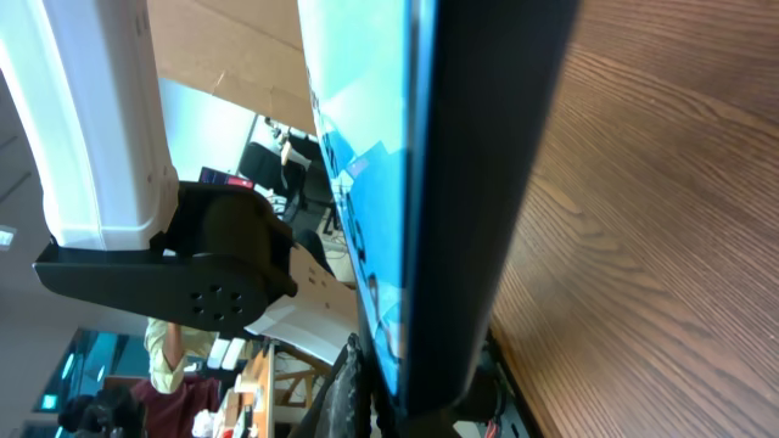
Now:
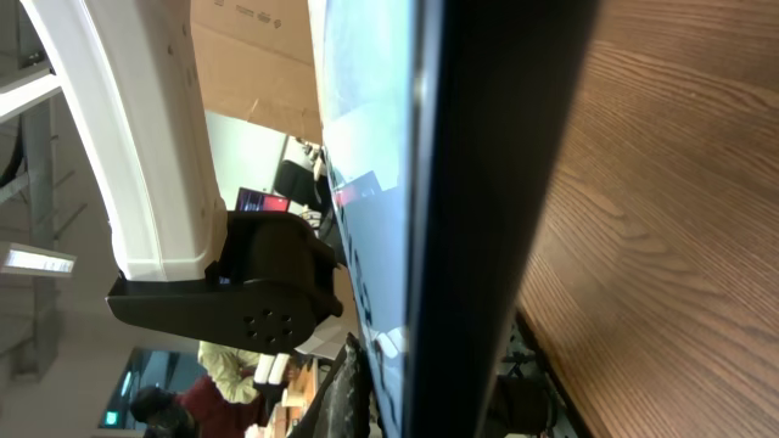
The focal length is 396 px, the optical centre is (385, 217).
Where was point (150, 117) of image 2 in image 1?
[91, 65]
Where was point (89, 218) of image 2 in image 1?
[30, 189]
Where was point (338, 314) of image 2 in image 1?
[292, 294]
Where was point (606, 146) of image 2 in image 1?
[570, 145]
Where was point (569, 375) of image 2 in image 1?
[519, 365]
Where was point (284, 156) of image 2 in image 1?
[251, 138]
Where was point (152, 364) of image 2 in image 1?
[98, 346]
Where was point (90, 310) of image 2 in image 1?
[30, 287]
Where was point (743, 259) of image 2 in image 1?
[685, 259]
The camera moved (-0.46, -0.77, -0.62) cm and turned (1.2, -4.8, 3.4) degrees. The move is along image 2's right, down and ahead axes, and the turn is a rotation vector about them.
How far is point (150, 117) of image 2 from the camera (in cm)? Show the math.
Match in image 1: (91, 65)
Lens distortion: small
Corrected for the turn = (91, 65) rotated by (-1.2, 4.8, -3.4) degrees = (134, 98)
Disparity in y = 98 - 117 = -19 px
Pixels from centre = 98 - 217 = -119 px
Depth = (focal length * move down - pixels from centre * move ahead) / disparity = (396 * (-0.77) - (-119) * (-0.62)) / (-19) = (-304.92 - 73.78) / (-19) = -378.7 / (-19) = 19.9 cm
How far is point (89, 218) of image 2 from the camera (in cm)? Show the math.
Match in image 1: (30, 189)
Lens distortion: small
Corrected for the turn = (30, 189) rotated by (-1.2, 4.8, -3.4) degrees = (85, 218)
Disparity in x = 85 - 89 = -4 px, too small to triangulate
Depth ~ 376.6 cm
